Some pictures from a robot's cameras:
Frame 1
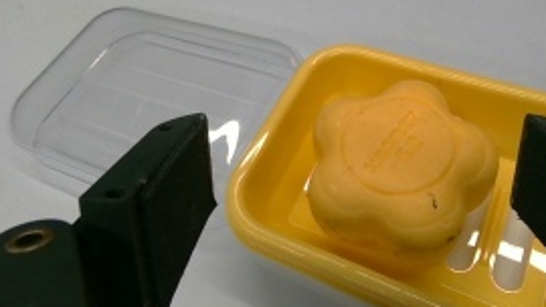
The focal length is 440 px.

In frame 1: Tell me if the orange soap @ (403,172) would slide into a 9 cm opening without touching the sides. yes
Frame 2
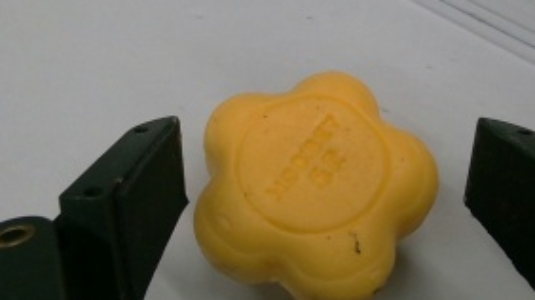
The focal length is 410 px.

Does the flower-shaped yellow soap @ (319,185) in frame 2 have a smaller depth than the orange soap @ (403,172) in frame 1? yes
